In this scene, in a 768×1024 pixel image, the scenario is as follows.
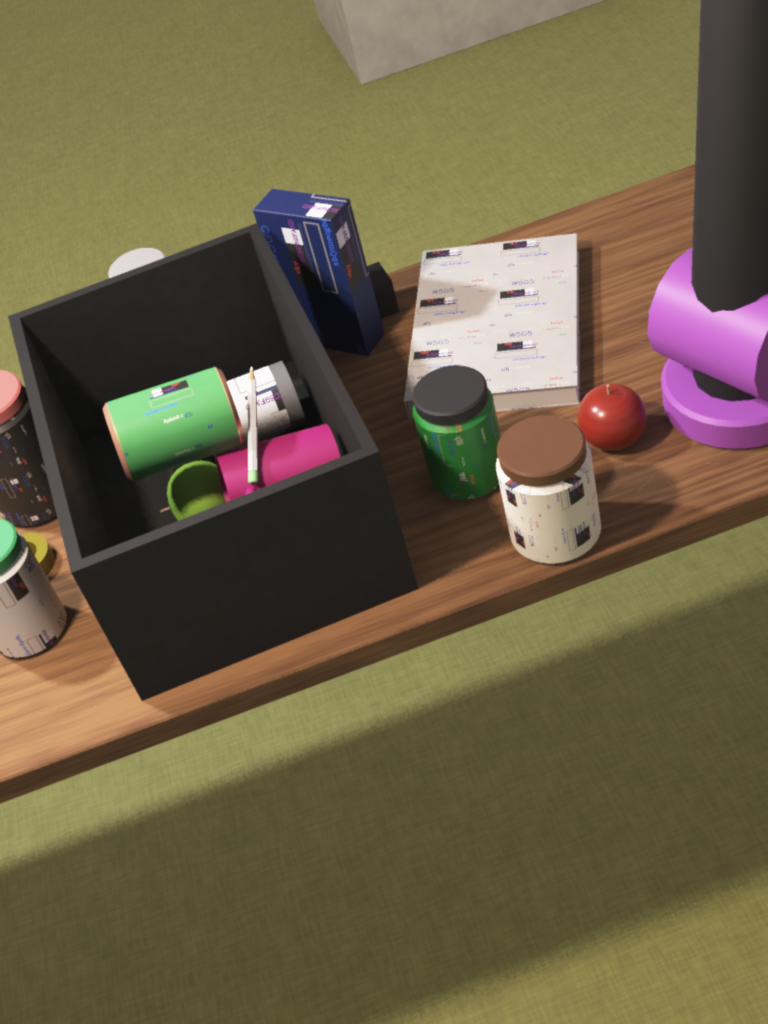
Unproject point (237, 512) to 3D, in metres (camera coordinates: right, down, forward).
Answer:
(-0.116, 0.000, 1.099)

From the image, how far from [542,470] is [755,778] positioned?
2.892 feet

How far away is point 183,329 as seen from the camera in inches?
55.68

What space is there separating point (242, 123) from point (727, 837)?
2.214 meters

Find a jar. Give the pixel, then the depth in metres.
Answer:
[457, 431], 1.221 metres

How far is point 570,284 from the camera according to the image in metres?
1.441

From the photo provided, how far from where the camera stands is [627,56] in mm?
3198

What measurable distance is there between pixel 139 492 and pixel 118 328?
166 mm

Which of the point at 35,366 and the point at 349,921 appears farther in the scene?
the point at 349,921

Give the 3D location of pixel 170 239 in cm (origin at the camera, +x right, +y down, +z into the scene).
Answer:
(-47.1, -60.1, 305.7)

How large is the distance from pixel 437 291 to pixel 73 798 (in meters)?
1.012

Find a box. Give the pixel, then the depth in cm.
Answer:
(323, 266), 139.8 cm

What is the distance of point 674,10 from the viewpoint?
3.301 metres

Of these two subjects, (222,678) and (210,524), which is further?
(222,678)

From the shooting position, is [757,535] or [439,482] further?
[757,535]

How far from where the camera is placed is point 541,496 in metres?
1.147

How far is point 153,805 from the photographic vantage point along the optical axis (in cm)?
201.0

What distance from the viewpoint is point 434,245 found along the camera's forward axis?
283.5cm

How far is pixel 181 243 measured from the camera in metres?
3.036
